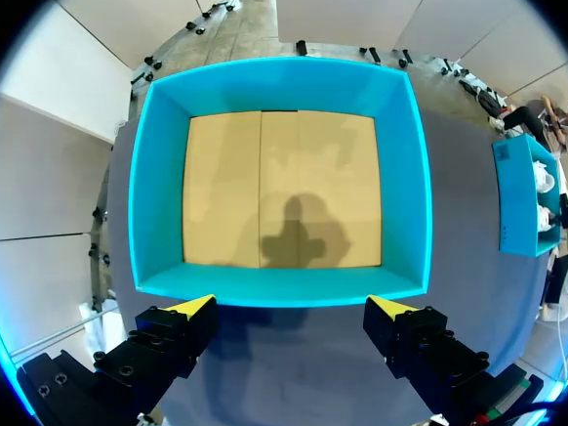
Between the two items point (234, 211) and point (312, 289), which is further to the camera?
point (234, 211)

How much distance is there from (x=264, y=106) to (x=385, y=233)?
0.303m

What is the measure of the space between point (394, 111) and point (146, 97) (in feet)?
1.216

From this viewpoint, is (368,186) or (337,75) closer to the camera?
(337,75)

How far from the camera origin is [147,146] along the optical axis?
234 mm

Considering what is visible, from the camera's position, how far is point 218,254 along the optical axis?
13.39 inches

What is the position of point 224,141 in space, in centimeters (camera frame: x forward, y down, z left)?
(34.5, -12.9, 10.6)

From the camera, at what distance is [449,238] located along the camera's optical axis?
1.082 feet

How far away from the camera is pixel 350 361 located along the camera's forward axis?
329 millimetres

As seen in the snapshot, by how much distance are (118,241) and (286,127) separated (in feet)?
1.428

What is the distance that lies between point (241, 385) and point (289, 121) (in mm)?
556

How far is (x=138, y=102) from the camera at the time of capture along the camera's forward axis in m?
1.137

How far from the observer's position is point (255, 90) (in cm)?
27.8

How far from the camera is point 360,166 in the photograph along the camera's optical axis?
0.338 metres

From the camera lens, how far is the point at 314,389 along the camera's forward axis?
0.329 meters

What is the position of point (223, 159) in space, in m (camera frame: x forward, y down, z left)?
(0.345, -0.094, 0.107)

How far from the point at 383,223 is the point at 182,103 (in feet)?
1.339

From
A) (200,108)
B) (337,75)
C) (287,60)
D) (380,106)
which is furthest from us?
(200,108)

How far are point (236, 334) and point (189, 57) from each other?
182.1cm

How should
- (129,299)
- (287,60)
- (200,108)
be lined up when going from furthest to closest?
(129,299) → (200,108) → (287,60)

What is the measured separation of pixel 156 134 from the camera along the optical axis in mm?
251

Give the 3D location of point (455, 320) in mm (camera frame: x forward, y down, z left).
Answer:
(321, 261, -418)
